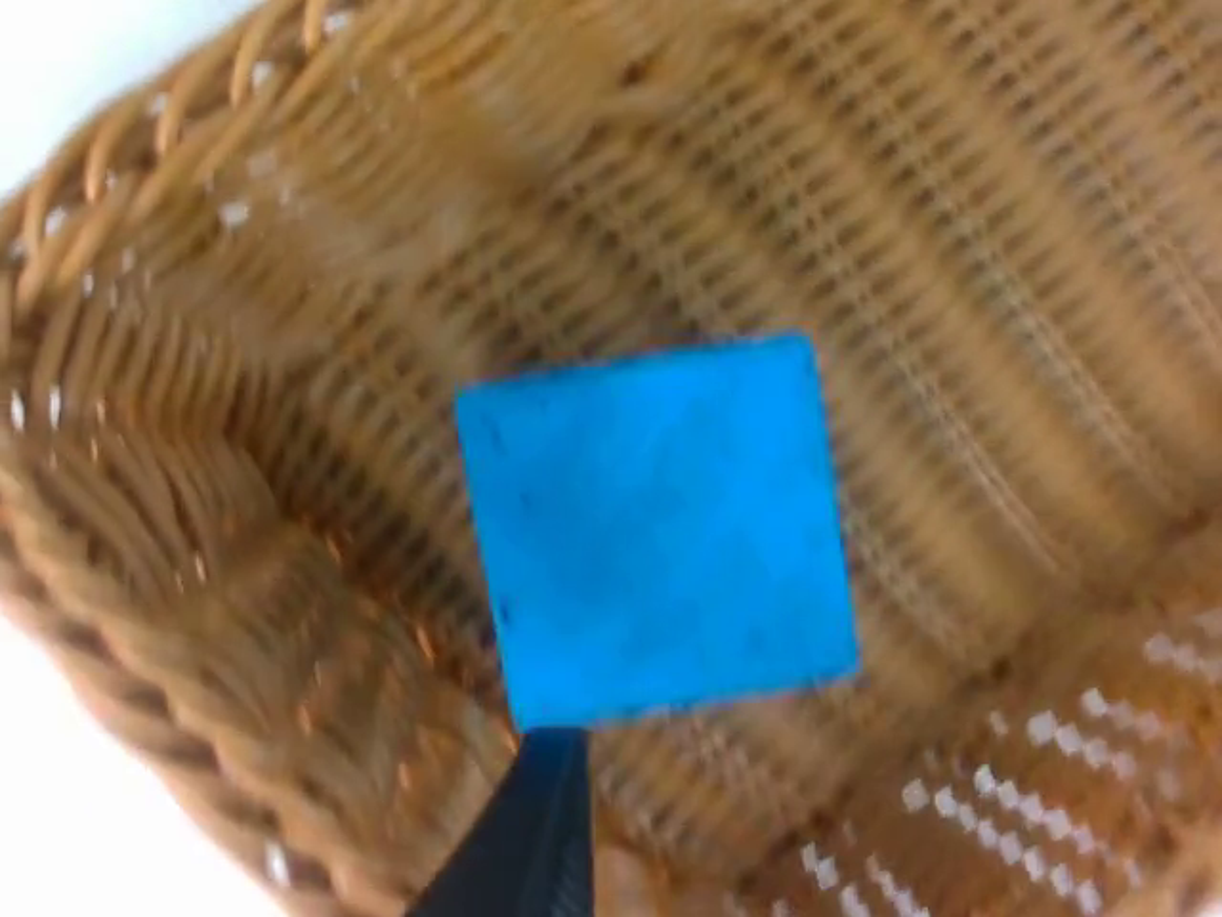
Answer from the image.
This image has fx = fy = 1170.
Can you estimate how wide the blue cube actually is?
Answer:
0.049 metres
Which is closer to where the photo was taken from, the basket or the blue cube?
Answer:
the blue cube
